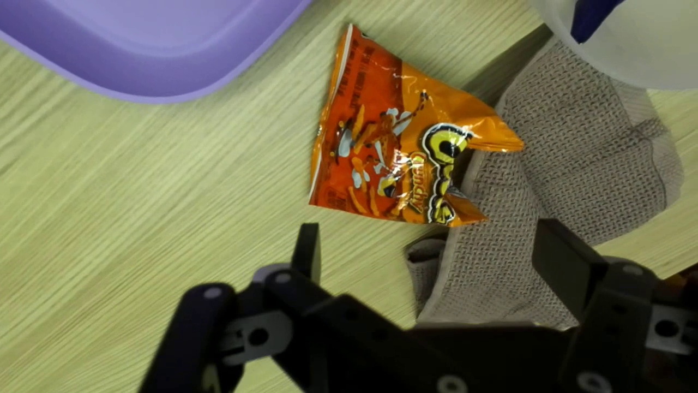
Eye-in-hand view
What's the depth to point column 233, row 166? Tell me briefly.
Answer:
Roughly 11.0 inches.
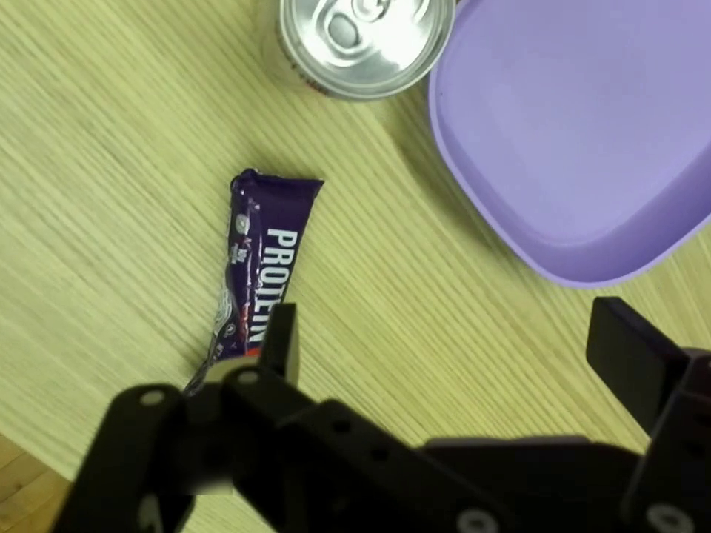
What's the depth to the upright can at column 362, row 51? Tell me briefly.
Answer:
Roughly 6.4 inches.
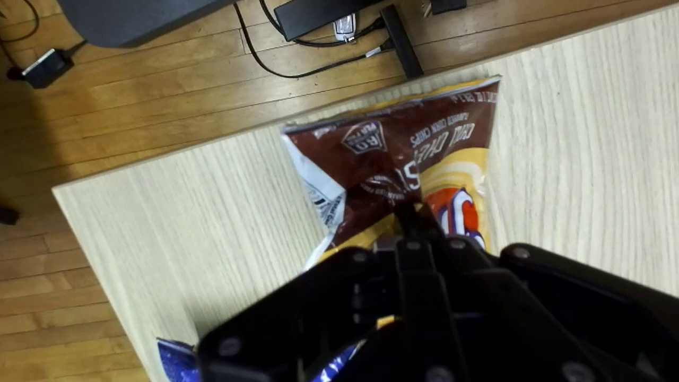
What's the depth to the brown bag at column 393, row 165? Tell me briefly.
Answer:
Roughly 6.1 inches.
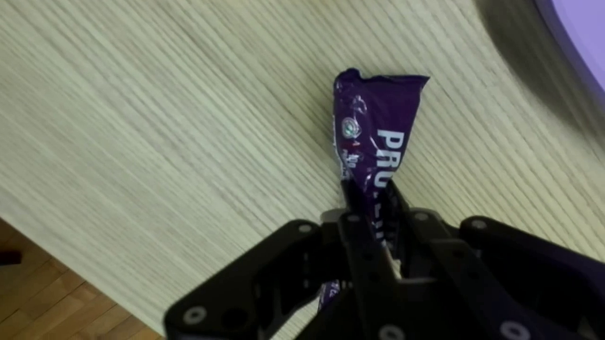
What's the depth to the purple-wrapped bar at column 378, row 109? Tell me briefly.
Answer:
Roughly 5.6 inches.
